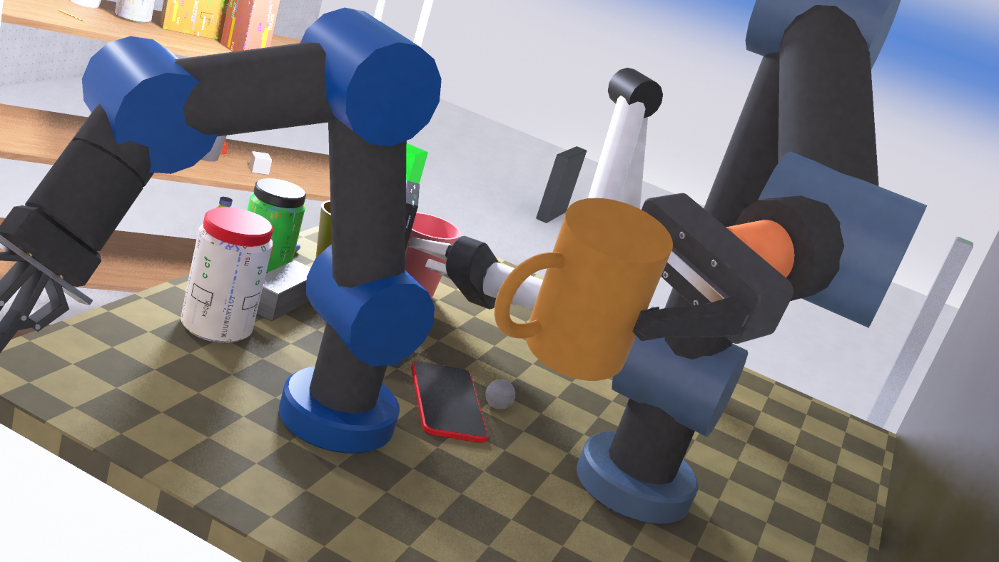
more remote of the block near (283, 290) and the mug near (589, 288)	block
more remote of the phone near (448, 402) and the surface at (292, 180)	surface at (292, 180)
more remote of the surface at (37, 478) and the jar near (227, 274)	surface at (37, 478)
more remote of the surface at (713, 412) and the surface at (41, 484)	surface at (41, 484)
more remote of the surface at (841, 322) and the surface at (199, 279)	surface at (841, 322)
